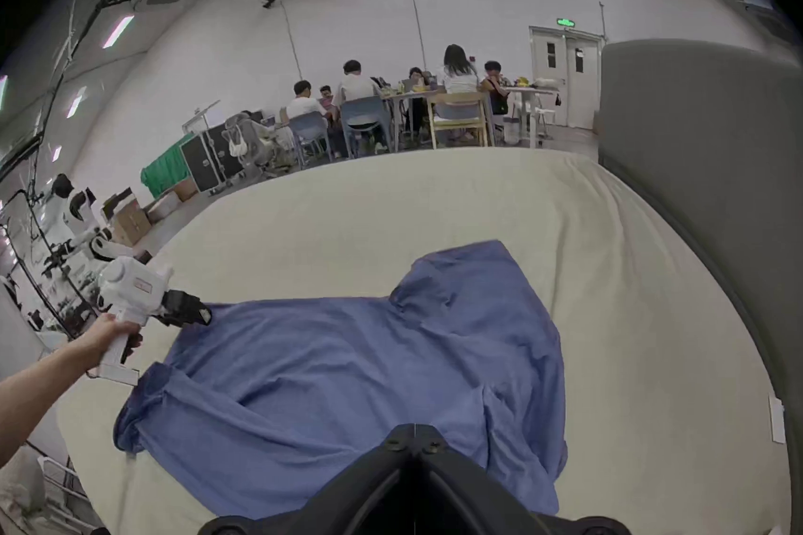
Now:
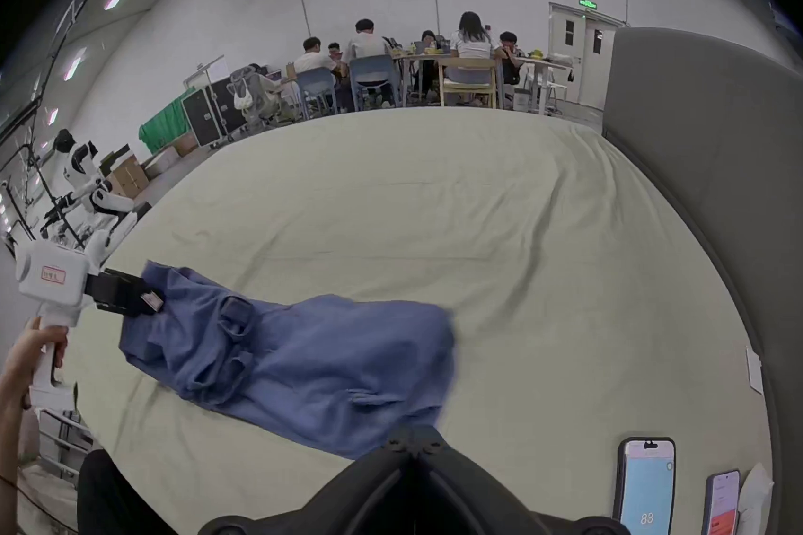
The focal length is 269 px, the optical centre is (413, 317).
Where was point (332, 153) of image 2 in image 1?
[318, 213]
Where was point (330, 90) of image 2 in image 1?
[324, 134]
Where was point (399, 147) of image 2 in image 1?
[387, 203]
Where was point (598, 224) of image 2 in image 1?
[611, 283]
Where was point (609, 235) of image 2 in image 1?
[624, 297]
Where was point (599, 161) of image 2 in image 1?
[602, 197]
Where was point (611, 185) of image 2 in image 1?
[618, 227]
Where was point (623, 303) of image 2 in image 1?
[643, 387]
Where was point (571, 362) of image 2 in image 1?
[583, 475]
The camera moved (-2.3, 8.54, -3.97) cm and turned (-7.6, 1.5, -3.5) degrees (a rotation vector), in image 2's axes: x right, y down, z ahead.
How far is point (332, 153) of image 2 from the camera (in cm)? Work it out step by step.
Same point in image 1: (318, 213)
Lens distortion: too large to triangulate
Depth by eye ≈ 65.9 cm
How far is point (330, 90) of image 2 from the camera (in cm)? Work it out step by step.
Same point in image 1: (324, 134)
Lens distortion: too large to triangulate
Depth by eye ≈ 240.5 cm
